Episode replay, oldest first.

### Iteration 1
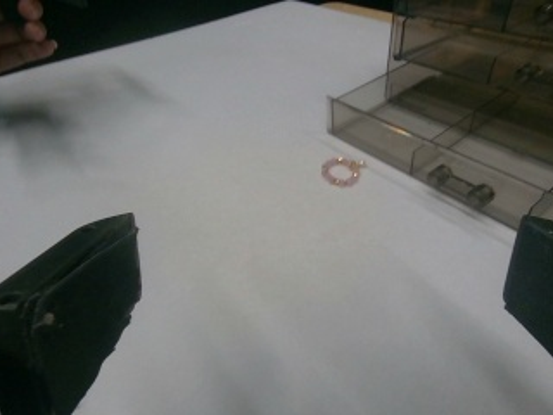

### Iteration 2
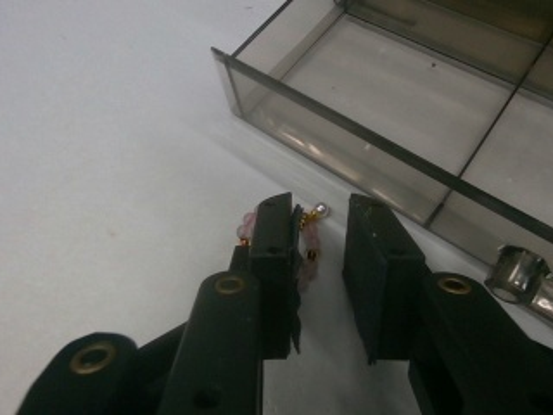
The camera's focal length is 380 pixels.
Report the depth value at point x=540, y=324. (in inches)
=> 4
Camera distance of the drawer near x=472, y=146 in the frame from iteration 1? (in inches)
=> 10
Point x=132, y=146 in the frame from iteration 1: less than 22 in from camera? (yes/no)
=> Yes
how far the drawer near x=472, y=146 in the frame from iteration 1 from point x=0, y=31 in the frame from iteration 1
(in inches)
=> 15
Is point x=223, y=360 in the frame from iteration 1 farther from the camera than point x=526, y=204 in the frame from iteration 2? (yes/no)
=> Yes
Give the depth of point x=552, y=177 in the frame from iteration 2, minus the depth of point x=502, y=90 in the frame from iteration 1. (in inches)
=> -5
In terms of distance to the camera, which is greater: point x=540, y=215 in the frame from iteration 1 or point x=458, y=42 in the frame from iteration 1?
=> point x=458, y=42 in the frame from iteration 1
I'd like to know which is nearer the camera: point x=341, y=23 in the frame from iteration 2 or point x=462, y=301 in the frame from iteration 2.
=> point x=462, y=301 in the frame from iteration 2
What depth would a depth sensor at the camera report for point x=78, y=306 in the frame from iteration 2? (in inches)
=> 4
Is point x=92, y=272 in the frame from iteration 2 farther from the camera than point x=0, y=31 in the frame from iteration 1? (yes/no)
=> No
